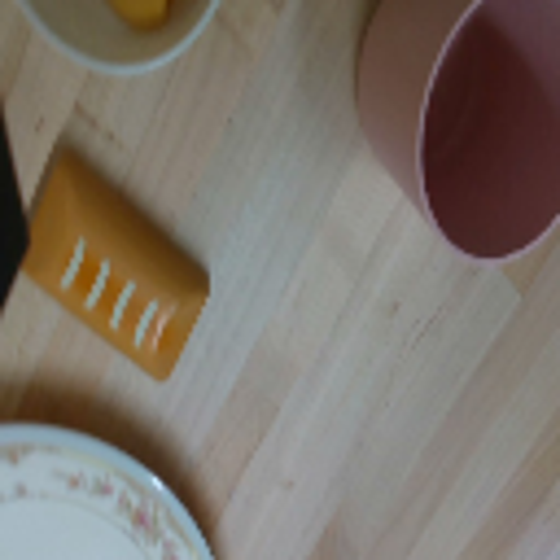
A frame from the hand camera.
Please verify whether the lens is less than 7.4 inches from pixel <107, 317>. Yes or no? no
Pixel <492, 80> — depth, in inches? around 11.6 inches
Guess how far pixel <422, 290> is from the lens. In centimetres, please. around 33.9 centimetres
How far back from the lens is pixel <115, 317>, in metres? around 0.286 metres
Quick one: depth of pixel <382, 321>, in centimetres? around 34.2 centimetres
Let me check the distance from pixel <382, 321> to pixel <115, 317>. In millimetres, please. around 162 millimetres
